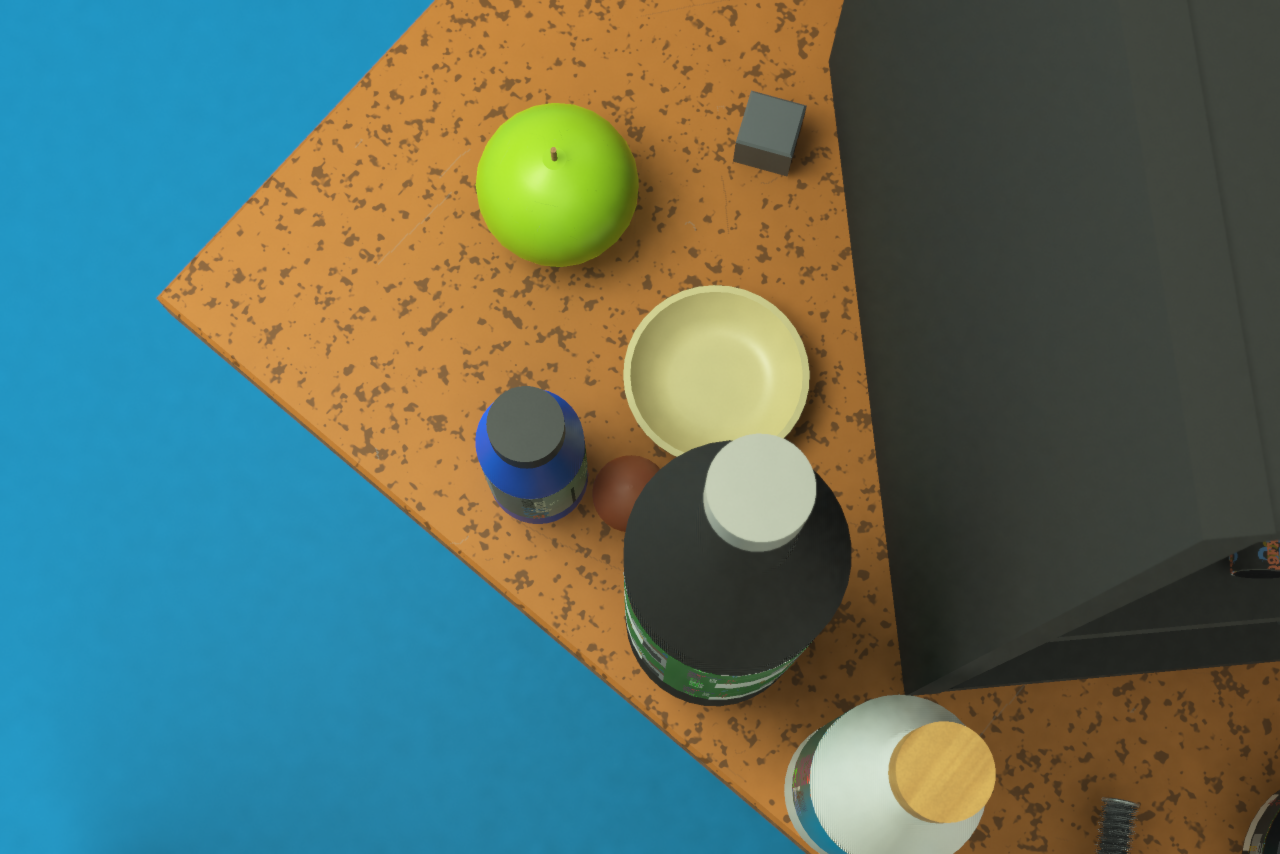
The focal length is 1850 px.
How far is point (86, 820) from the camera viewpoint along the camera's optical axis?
1.537 metres

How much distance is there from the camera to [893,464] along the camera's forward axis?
0.764 m

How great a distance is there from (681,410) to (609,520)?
6.3 centimetres

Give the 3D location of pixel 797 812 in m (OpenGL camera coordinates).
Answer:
(0.062, -0.153, -0.732)

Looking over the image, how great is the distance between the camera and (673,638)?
603mm

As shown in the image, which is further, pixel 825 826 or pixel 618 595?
pixel 618 595

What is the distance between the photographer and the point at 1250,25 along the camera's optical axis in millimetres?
400

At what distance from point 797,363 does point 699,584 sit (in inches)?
9.80

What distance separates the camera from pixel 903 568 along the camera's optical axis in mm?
761

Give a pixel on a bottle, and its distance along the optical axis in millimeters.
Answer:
(533, 454), 706 millimeters

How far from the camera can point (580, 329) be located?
0.822 metres

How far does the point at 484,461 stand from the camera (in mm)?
733

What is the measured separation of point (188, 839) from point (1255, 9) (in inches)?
51.79

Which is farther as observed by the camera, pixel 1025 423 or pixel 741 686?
pixel 741 686

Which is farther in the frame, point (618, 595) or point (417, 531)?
point (417, 531)

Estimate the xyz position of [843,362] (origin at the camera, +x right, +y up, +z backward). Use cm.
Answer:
(9.0, 2.9, -81.9)

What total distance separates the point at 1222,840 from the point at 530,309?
0.374 meters

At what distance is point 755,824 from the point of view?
1.538 meters
